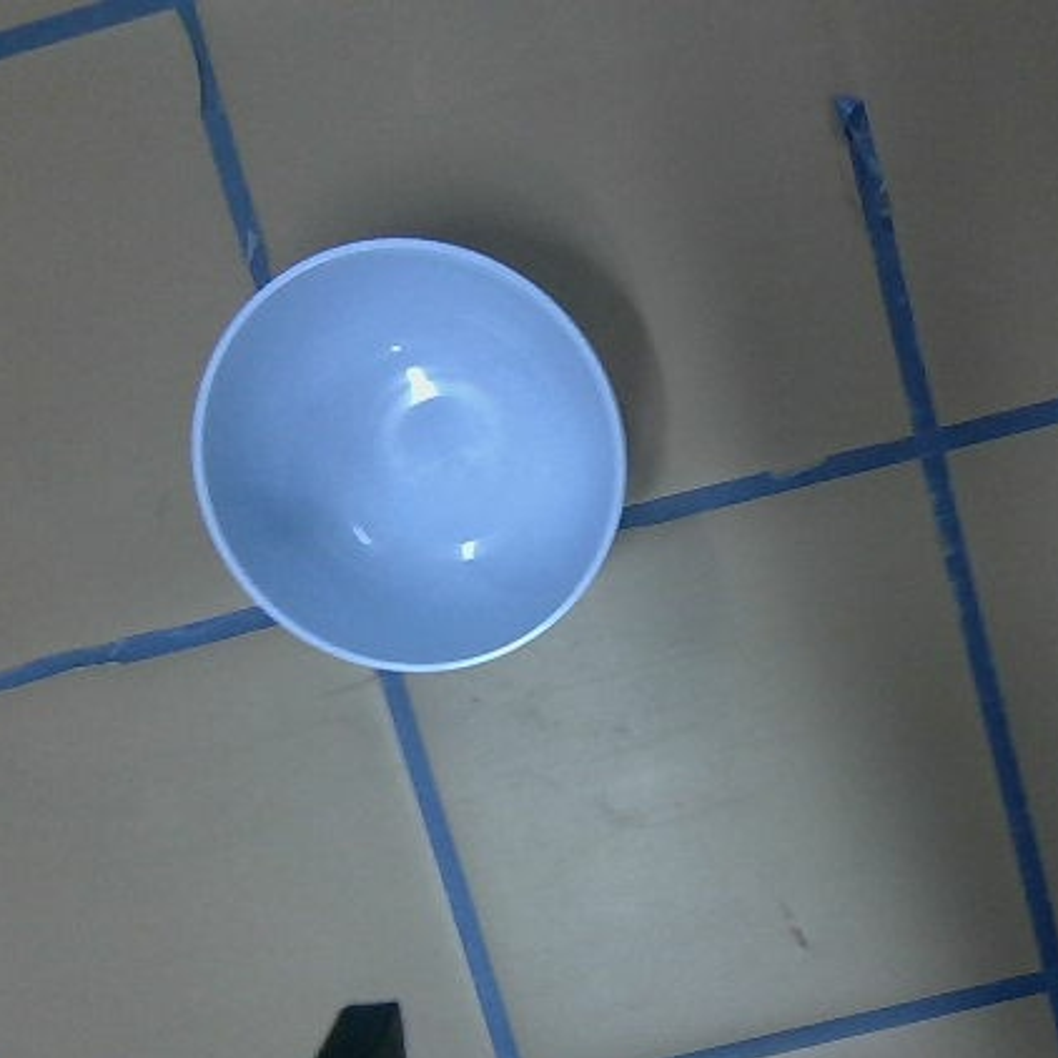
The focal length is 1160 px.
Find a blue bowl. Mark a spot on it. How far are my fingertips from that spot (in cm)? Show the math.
Where the fingertips would meet: pixel (750, 1022), depth ≈ 16.0 cm
Blue bowl: pixel (412, 445), depth ≈ 46.3 cm
Ahead = object depth − fingertip depth = 46.3 − 16.0 = 30.3 cm
Right of the fingertips ≈ -11.3 cm
Down from the fingertips ≈ -12.0 cm
Total distance = √(ahead² + right² + down²) = √(30.3² + (-11.3)² + (-12.0)²) = 34.5 cm
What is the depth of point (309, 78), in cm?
44.6
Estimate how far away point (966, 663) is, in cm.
47.7
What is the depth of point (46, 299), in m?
0.460
